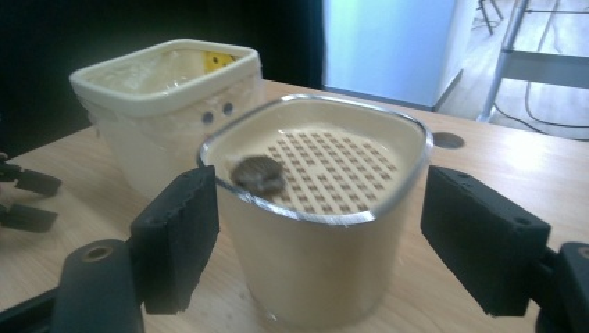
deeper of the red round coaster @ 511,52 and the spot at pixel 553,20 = Red round coaster not found.
